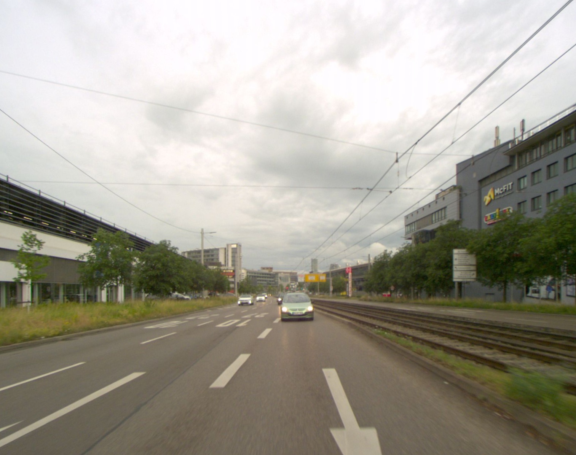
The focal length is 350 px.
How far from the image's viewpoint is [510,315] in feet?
83.6

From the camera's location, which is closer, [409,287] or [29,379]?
[29,379]

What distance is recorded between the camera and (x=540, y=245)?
28251mm

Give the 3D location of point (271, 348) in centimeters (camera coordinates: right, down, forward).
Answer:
(-48, 355, 968)

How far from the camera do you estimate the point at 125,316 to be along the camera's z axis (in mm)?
18294

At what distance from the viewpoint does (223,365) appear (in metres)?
7.69

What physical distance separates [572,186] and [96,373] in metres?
53.8

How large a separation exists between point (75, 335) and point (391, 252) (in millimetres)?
64348

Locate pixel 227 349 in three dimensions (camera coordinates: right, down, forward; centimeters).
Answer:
(-178, 362, 977)

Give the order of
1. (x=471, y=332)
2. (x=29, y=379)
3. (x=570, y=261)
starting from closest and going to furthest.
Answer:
(x=29, y=379) → (x=471, y=332) → (x=570, y=261)

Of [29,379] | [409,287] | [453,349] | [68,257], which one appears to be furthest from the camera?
[409,287]

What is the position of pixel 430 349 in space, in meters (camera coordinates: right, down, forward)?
(4.02, 3.46, 9.31)

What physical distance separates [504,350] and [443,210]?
2666 inches

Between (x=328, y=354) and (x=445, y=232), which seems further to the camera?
(x=445, y=232)

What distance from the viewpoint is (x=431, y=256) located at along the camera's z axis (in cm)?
4655

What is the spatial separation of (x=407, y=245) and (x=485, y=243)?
87.6 feet

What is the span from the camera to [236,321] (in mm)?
19200

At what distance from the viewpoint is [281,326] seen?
15787 mm

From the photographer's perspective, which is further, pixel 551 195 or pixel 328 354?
pixel 551 195

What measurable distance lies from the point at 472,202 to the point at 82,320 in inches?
2522

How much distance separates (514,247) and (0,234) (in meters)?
48.8

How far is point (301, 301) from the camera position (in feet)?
67.0

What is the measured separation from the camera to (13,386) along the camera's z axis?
247 inches
